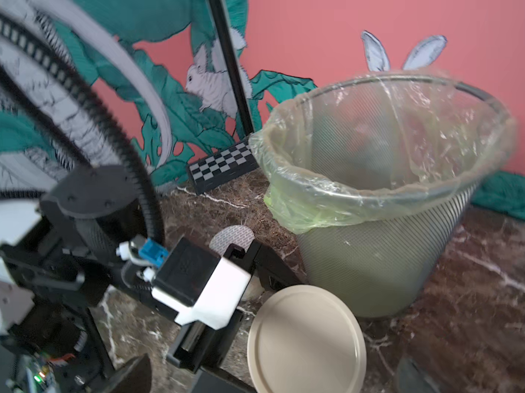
remaining stroke from fingertips to the beige lid at column 305, row 355 (inches): 2
